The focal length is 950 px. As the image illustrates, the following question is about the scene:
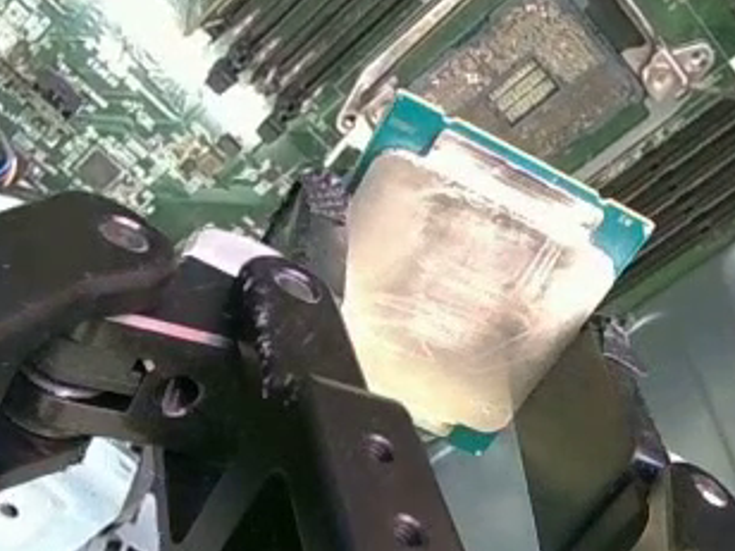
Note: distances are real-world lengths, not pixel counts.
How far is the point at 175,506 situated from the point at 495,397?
66 millimetres

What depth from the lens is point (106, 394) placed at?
104mm

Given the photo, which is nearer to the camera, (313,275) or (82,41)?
(313,275)

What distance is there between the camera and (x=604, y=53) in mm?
290

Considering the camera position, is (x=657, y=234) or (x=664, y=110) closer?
(x=664, y=110)

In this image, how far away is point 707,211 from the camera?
31.7cm

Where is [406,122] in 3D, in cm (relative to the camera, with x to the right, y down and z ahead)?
(0.6, -2.1, 13.6)

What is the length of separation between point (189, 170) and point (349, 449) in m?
0.25

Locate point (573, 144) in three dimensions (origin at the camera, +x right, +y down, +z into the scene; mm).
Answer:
(66, -42, 306)

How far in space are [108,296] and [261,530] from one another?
0.03 meters

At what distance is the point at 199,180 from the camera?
0.32 m

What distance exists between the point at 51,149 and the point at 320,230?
213 millimetres

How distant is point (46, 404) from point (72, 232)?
18 millimetres

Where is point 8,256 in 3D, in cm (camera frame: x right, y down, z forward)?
(-3.4, -0.2, 9.1)

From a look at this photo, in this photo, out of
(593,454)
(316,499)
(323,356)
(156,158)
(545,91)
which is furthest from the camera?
(156,158)

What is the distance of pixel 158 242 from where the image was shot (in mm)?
108

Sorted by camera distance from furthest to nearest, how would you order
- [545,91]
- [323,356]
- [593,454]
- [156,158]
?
1. [156,158]
2. [545,91]
3. [593,454]
4. [323,356]

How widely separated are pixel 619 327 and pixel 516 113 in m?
0.16

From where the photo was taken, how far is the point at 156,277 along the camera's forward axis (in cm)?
10.3

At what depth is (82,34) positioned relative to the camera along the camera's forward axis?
0.979 ft

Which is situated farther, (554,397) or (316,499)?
(554,397)

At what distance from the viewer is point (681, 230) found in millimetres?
320

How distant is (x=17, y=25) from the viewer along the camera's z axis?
11.71 inches
